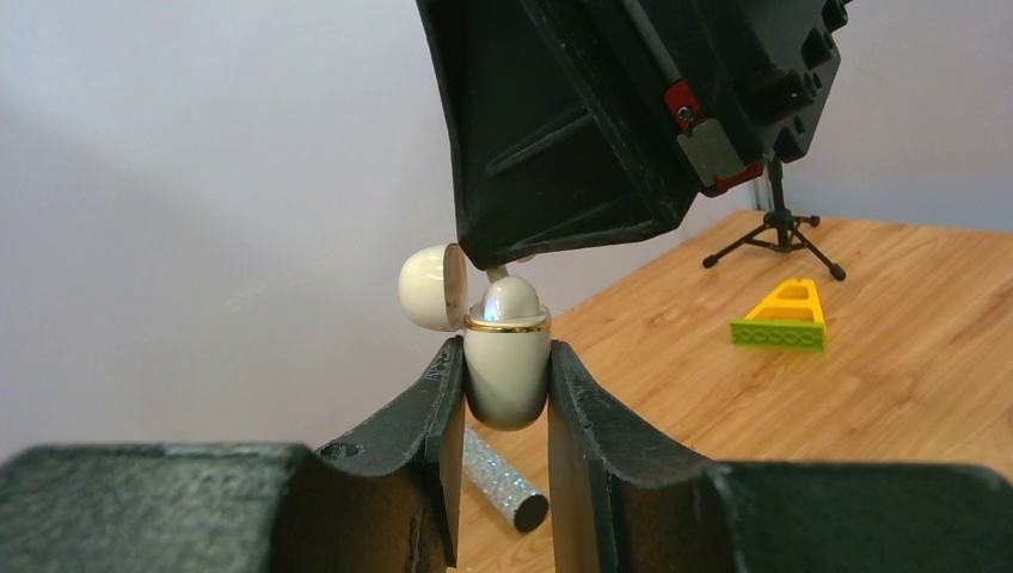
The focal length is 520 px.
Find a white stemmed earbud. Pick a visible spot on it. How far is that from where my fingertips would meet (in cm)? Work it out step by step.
Where the fingertips would meet: pixel (510, 352), depth ≈ 14.9 cm
White stemmed earbud: pixel (508, 334), depth ≈ 12.5 cm
Ahead = object depth − fingertip depth = 12.5 − 14.9 = -2.4 cm
Right of the fingertips ≈ 0.0 cm
Down from the fingertips ≈ -0.7 cm
Straight-line distance = √(ahead² + right² + down²) = √((-2.4)² + 0.0² + (-0.7)²) = 2.5 cm
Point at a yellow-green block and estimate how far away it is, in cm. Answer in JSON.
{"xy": [792, 334], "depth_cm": 56.4}
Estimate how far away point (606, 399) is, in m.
0.100
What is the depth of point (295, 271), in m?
0.623
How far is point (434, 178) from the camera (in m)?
0.682
